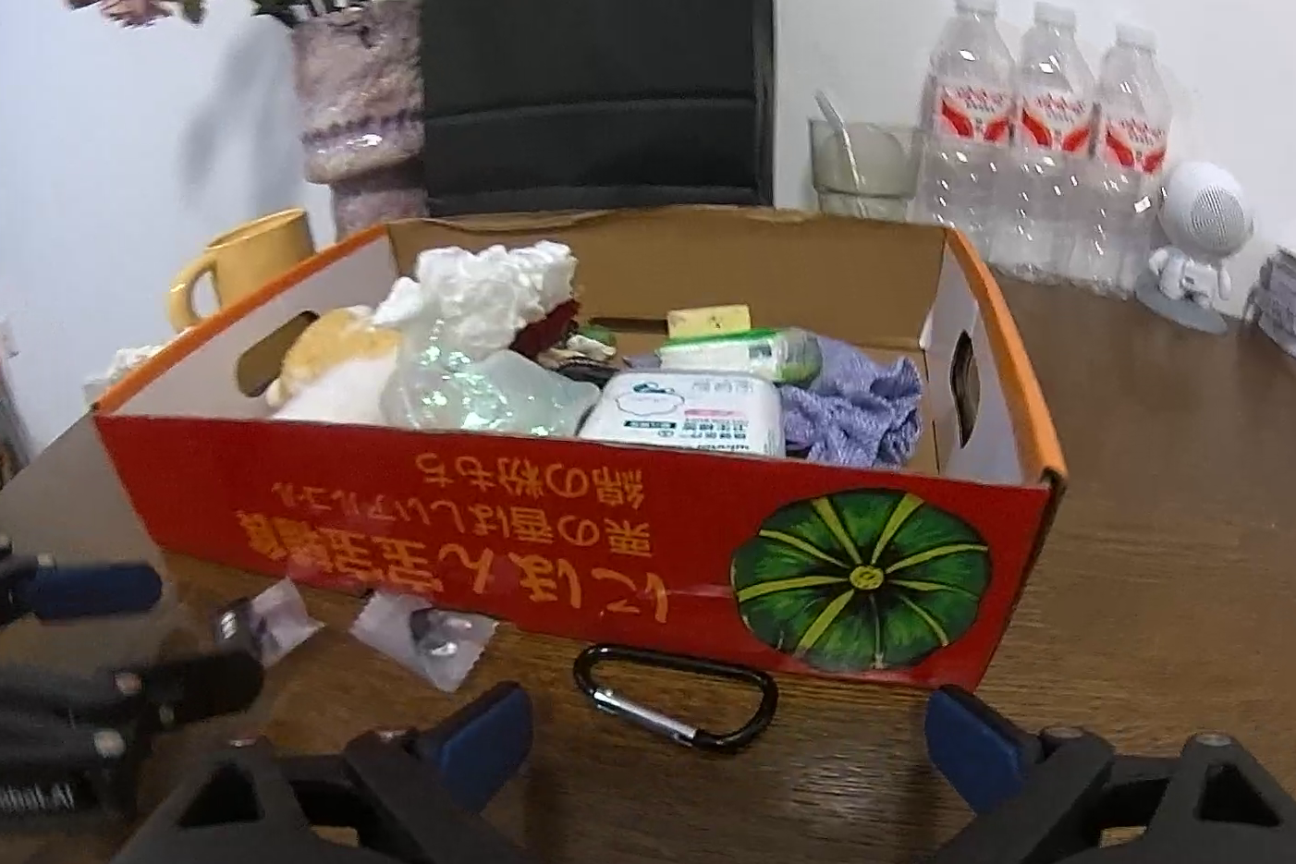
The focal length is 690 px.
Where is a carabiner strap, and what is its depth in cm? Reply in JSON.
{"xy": [600, 695], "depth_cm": 17.2}
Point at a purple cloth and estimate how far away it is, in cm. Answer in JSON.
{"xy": [857, 416], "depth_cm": 22.9}
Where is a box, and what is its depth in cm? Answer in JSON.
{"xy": [795, 565], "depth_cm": 15.5}
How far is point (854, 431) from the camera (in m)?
0.227
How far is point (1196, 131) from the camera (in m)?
0.401
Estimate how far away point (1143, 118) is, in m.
0.371
